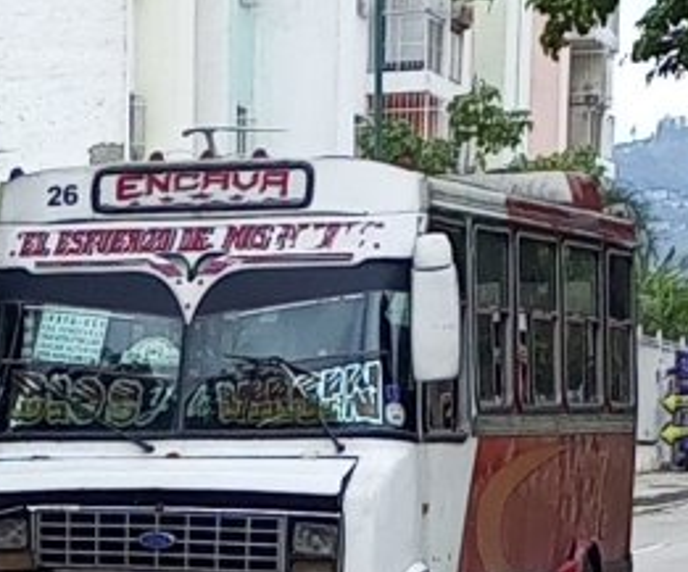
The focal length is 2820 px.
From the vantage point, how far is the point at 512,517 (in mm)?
15760

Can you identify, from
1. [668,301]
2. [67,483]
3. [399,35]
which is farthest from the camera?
[668,301]

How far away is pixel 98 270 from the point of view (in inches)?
557

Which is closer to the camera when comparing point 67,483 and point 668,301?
point 67,483

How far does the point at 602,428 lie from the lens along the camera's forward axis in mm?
17873

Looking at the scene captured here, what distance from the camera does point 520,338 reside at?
16015 mm

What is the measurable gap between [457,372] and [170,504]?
1.65 m

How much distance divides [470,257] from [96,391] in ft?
7.30

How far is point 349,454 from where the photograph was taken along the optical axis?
44.4 ft

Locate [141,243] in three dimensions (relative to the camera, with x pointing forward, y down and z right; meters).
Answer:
(14.12, -0.21, -1.02)

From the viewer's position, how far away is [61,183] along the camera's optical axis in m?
14.4

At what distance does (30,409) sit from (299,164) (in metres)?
1.83

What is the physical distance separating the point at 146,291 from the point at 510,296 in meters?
2.55

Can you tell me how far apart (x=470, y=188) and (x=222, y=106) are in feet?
118

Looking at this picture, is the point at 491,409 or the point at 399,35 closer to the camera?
the point at 491,409

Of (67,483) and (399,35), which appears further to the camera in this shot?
(399,35)

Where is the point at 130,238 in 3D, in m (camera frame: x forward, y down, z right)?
(14.16, -0.24, -1.07)

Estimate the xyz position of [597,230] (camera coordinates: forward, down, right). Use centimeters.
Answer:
(1754, -34, 157)

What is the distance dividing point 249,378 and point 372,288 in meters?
0.75

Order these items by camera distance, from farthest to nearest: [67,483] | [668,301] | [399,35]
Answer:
[668,301]
[399,35]
[67,483]

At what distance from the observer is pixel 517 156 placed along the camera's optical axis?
58.0 m

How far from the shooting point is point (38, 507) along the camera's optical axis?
1353 cm

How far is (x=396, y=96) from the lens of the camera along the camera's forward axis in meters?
59.0
